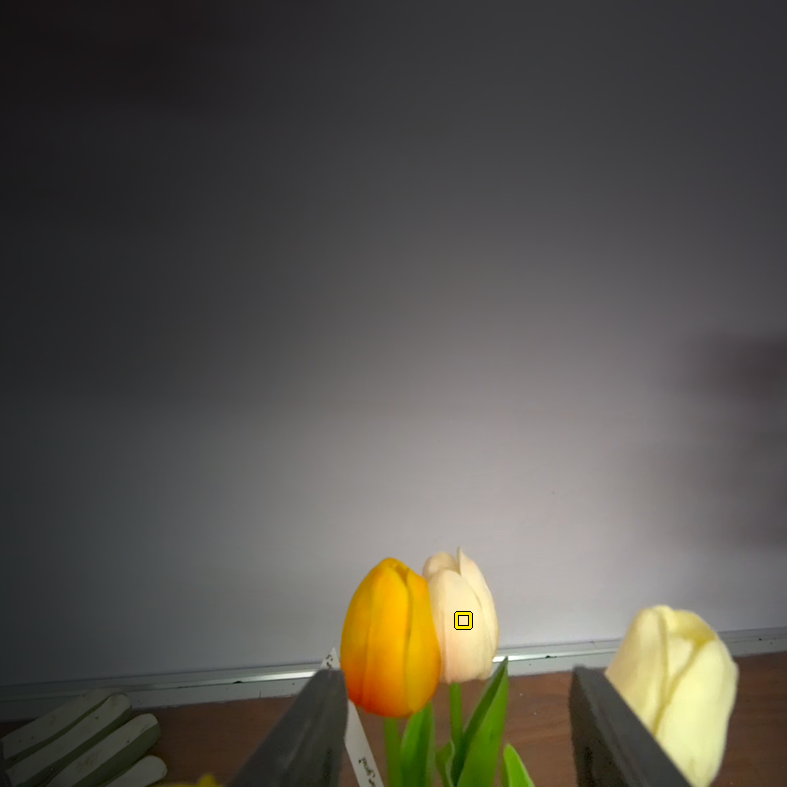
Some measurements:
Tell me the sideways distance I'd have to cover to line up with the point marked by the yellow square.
Right: 0.004m
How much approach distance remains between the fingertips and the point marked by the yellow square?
Around 0.053m
